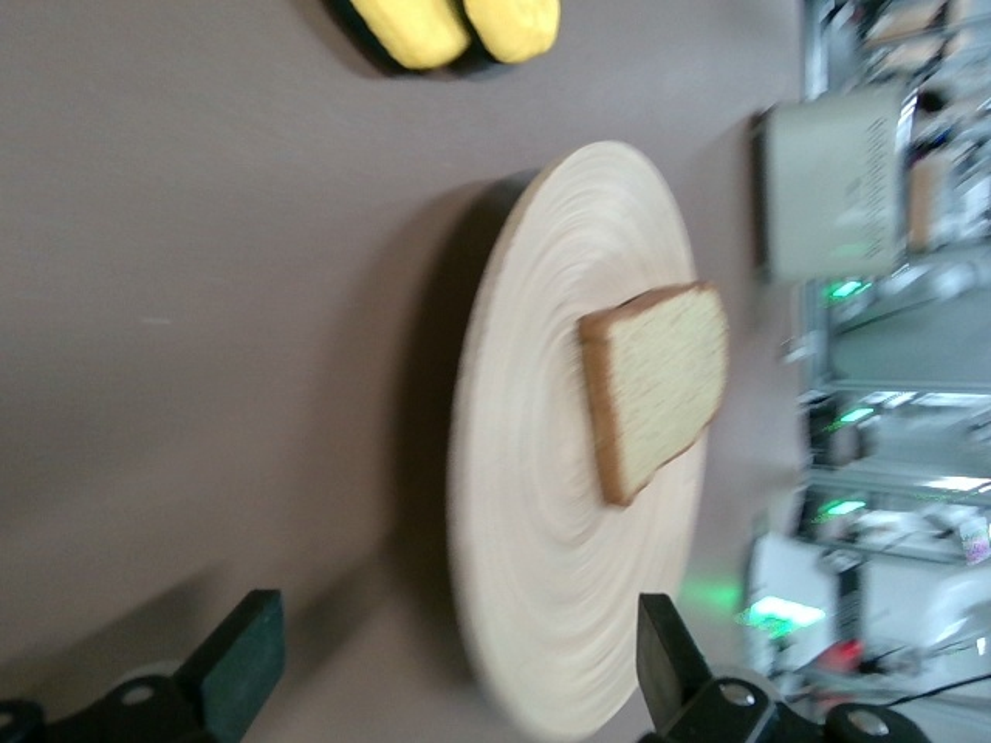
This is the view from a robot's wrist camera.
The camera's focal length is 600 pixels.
Is the plate at (541, 513) leftwards compared to the claw? True or false?
False
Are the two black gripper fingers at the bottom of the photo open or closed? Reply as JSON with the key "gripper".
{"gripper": "open"}
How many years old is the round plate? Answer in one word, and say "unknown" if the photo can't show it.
Unknown
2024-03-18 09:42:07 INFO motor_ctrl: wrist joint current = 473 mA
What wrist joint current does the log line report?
The wrist joint current is 473 mA.
How deep is the plate at (541, 513) relative to the fingertips, in the gripper's pointing direction, in cm? Roughly is fine.
11 cm
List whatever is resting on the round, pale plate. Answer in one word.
Bread
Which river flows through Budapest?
The Danube
